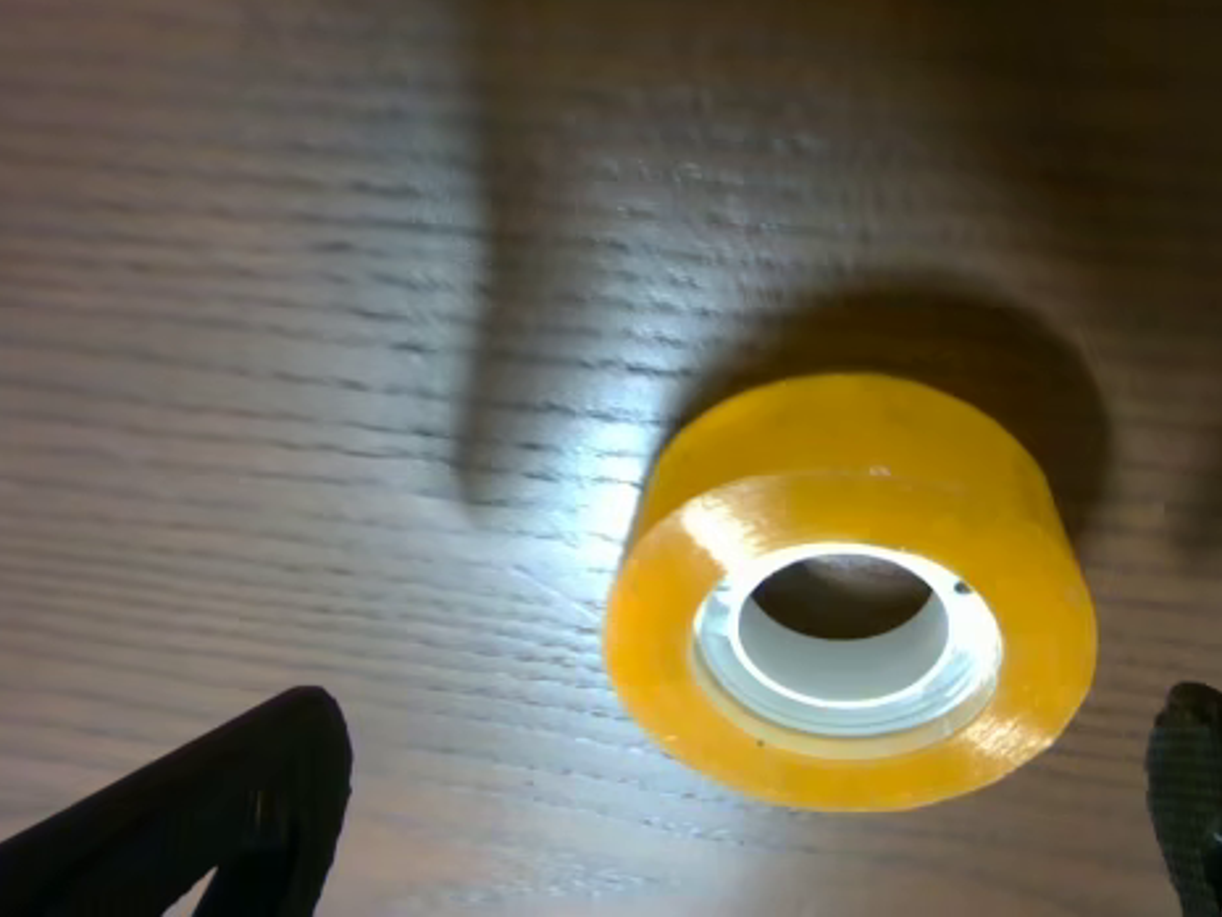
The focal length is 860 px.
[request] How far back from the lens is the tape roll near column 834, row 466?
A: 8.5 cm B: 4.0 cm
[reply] A
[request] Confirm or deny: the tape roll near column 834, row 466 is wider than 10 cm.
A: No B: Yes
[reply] A
